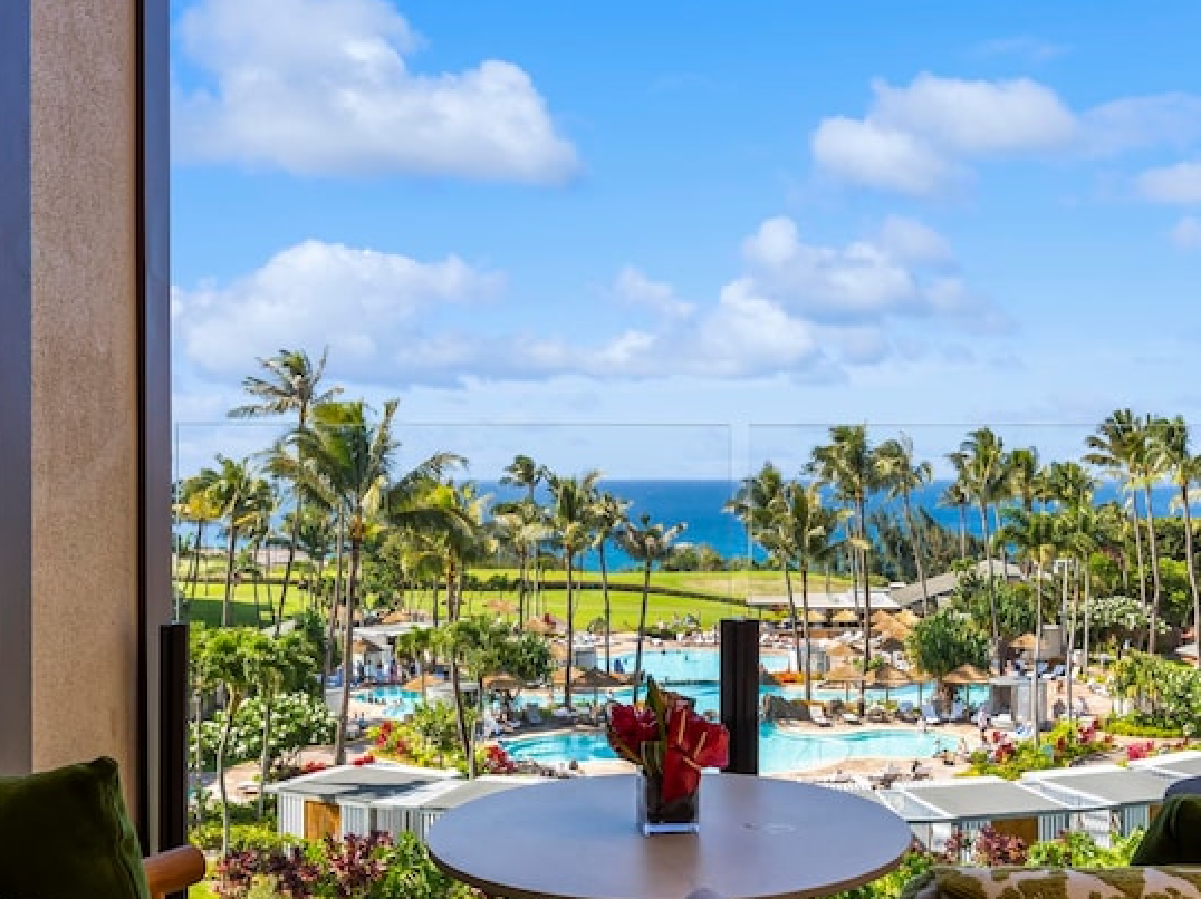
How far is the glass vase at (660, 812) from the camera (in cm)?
245.5
